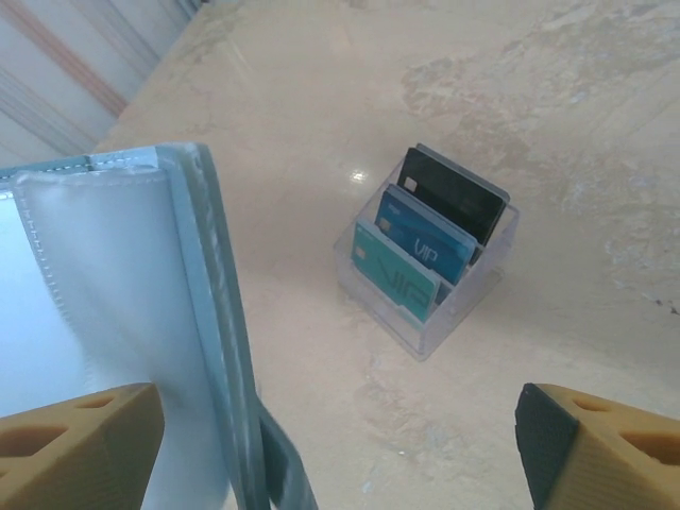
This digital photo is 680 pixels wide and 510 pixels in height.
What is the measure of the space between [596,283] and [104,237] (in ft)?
1.04

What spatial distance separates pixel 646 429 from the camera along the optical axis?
7.1 centimetres

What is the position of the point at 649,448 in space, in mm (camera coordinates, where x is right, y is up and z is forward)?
(54, -34, 72)

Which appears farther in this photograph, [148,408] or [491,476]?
[491,476]

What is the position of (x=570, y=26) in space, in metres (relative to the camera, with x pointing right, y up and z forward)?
(0.231, 0.225, 0.412)

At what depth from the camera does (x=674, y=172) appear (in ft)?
1.03

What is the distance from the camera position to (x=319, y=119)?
19.03 inches

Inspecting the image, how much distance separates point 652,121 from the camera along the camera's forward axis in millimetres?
337

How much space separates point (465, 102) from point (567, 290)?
21.4 cm

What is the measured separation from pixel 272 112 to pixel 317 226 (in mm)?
194

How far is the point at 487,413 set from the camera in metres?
0.29

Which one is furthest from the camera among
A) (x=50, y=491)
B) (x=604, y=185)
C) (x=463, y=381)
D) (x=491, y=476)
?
(x=604, y=185)

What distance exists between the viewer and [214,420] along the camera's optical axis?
4.05 inches

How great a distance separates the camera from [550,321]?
0.30m

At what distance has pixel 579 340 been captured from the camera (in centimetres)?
28.7

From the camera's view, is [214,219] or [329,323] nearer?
[214,219]

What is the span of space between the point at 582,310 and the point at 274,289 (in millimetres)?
256

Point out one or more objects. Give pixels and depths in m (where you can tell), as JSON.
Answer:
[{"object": "card holder", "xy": [117, 319]}, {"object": "clear tray", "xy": [430, 319]}, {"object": "table", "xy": [553, 128], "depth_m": 0.368}]
